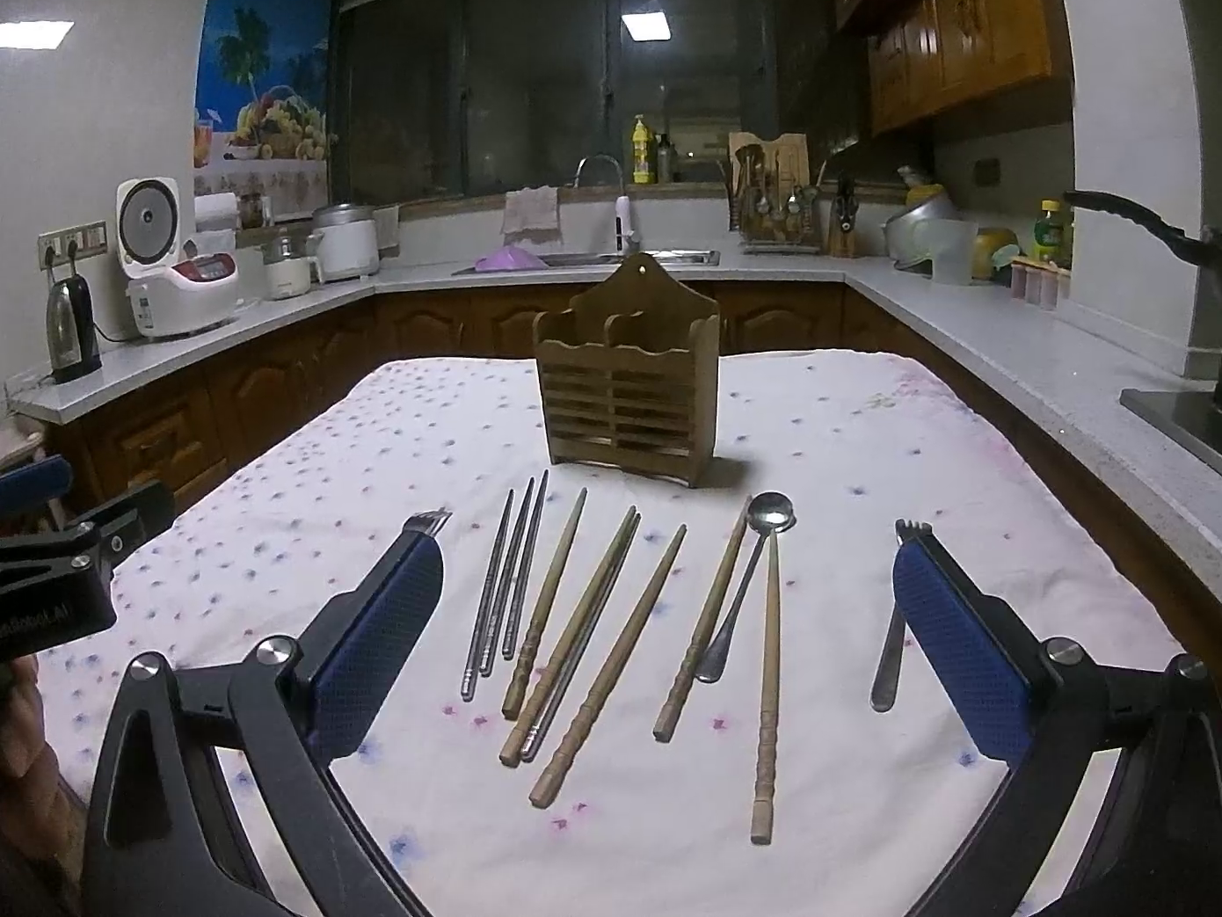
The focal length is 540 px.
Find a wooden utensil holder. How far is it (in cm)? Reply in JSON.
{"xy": [629, 382], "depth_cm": 44.2}
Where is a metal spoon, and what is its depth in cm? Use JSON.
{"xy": [745, 578], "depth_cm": 33.0}
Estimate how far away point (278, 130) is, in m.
1.67
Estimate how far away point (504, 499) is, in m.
0.43
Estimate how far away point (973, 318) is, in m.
0.82
